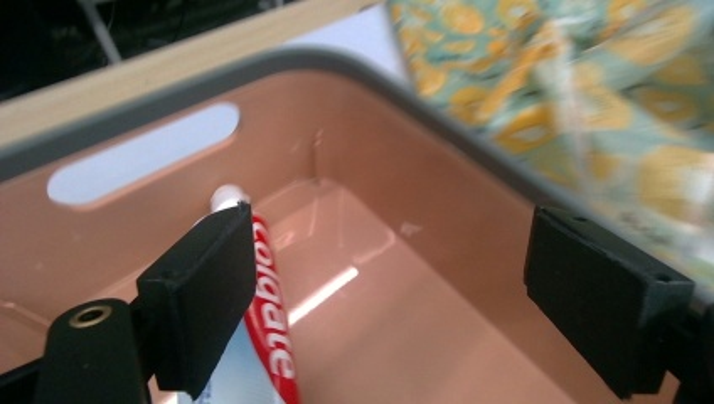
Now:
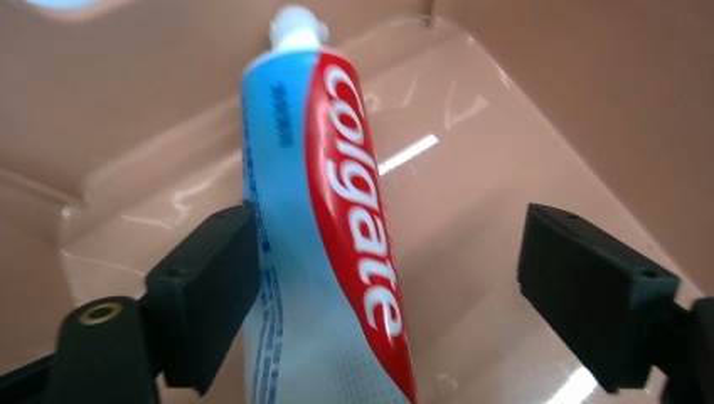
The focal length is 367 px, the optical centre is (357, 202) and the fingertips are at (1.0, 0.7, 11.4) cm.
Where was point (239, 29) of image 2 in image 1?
[190, 201]
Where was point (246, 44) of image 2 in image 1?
[194, 209]
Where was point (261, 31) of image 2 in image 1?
[205, 200]
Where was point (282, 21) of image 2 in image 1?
[219, 194]
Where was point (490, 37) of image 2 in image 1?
[355, 188]
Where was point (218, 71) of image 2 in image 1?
[174, 228]
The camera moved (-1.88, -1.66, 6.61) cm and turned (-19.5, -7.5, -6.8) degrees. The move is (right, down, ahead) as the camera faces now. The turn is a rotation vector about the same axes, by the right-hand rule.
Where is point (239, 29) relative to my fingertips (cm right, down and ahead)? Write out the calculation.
Same point in image 1: (190, 201)
Lens distortion: small, but the shift is too small to rely on once the turn is undone
Estimated depth ≈ 12.0 cm
Right of the camera = (x - centre x) * depth / focal length = (239 - 357) * 12.0 / 367 = -3.9 cm
Down from the camera = (y - centre y) * depth / focal length = (29 - 202) * 12.0 / 367 = -5.7 cm
Offset = (right, down, depth) - fingertips = (-3.9, -5.7, 12.0) - (1.0, 0.7, 11.4) = (-4.9, -6.4, 0.6) cm
Would the fingertips close on that exact spot? no
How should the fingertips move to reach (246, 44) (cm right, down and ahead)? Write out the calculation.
Same point in image 1: (194, 209)
Lens distortion: small, but the shift is too small to rely on once the turn is undone
Estimated depth ≈ 12.7 cm
Right of the camera = (x - centre x) * depth / focal length = (246 - 357) * 12.7 / 367 = -3.8 cm
Down from the camera = (y - centre y) * depth / focal length = (44 - 202) * 12.7 / 367 = -5.5 cm
Offset = (right, down, depth) - fingertips = (-3.8, -5.5, 12.7) - (1.0, 0.7, 11.4) = (-4.8, -6.2, 1.3) cm
Would the fingertips close on that exact spot? no
